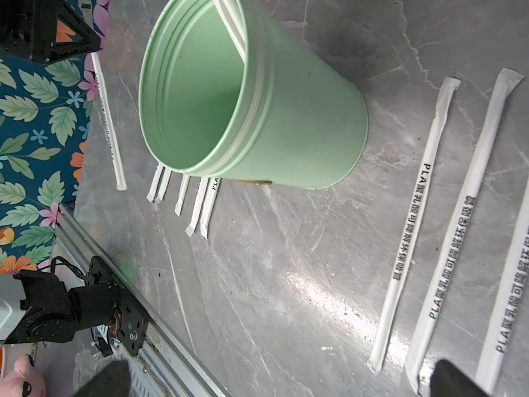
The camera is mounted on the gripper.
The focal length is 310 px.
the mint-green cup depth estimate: 16.9cm
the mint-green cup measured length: 18.2cm
